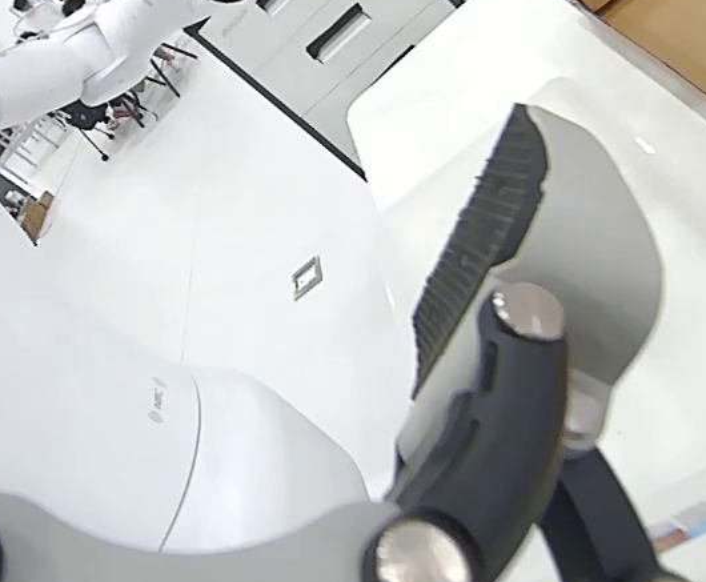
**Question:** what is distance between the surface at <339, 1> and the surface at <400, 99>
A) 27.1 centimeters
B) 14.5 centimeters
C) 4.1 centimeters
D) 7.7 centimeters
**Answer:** A)

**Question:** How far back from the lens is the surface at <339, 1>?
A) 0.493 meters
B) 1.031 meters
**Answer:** B)

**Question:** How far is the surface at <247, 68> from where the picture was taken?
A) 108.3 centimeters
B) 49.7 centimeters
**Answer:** A)

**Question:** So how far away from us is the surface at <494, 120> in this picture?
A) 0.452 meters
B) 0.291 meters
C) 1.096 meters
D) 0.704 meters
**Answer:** D)

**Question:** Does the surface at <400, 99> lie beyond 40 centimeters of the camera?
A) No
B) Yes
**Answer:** B)

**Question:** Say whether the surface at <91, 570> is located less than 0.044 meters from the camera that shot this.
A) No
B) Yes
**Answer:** A)

